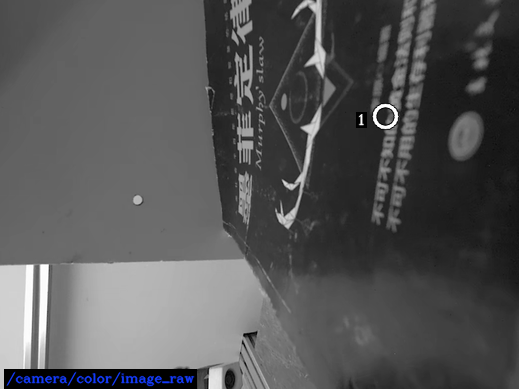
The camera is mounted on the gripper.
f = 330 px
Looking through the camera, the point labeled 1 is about 3.1 inches away.
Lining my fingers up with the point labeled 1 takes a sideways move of 0.9 inches to the right.
